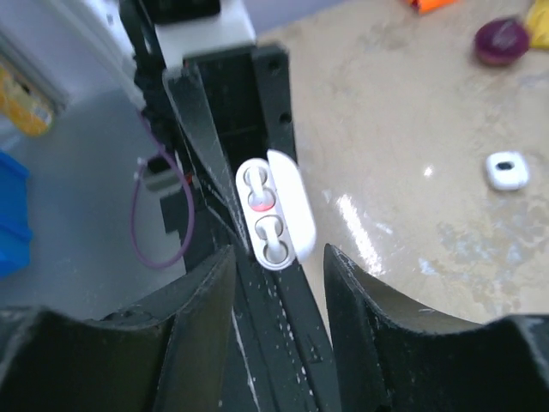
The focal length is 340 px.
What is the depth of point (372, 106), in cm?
53.6
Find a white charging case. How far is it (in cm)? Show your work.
Position in the image: (508, 172)
Opposite edges: (506, 152), (509, 190)
Span in pixels = √((509 - 506)² + (190 - 152)²) = 38 px
True span ≈ 5.0 cm
Depth = focal length × true span / span in pixels = 340 × 5.0 / 38 = 44.7 cm
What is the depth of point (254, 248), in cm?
19.3
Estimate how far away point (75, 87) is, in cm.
67.9
